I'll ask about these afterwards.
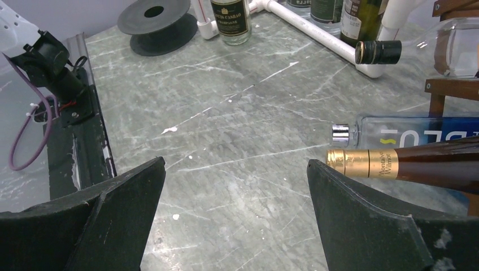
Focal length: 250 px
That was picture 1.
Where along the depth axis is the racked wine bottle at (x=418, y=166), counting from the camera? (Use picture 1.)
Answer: Roughly 0.220m from the viewpoint.
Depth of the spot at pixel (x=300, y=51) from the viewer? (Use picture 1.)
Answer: It's 0.556m away.
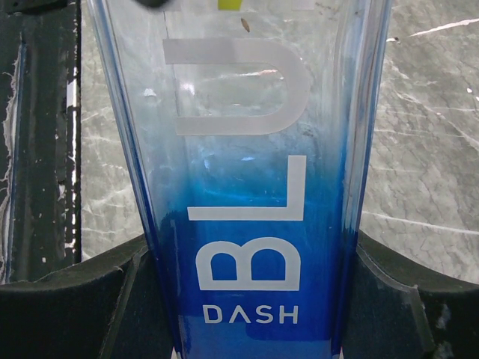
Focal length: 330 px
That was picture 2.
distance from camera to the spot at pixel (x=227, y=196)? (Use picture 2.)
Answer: 0.082m or so.
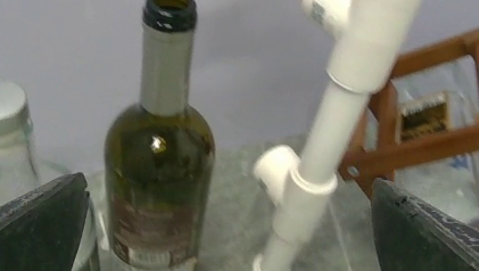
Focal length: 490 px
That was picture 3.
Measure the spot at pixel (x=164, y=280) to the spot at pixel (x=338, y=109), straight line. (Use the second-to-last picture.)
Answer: ~0.072m
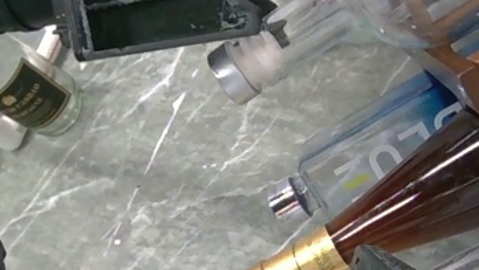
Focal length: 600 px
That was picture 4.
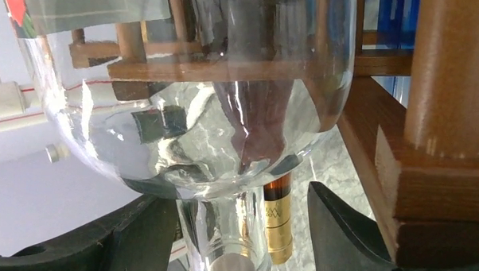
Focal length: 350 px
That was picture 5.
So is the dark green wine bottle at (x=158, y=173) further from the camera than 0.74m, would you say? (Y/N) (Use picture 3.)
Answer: N
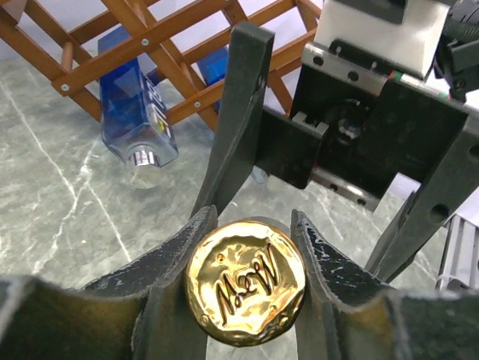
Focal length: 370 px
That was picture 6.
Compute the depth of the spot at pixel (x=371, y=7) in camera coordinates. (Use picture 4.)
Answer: Close to 0.285m.
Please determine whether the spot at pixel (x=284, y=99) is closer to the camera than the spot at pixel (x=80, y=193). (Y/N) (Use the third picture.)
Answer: N
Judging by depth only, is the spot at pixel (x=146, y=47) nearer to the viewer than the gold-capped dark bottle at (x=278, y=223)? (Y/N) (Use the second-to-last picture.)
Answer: Y
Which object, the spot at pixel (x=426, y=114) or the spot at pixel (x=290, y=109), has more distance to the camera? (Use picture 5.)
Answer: The spot at pixel (x=290, y=109), it's more distant.
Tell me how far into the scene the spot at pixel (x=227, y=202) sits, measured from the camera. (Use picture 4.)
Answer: The camera is 0.568m from the spot at pixel (x=227, y=202).
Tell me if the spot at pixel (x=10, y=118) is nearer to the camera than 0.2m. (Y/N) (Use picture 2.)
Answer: N
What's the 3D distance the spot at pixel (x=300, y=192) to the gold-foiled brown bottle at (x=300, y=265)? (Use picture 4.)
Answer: approx 0.107m
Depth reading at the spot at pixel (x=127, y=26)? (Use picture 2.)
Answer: About 0.071m from the camera.
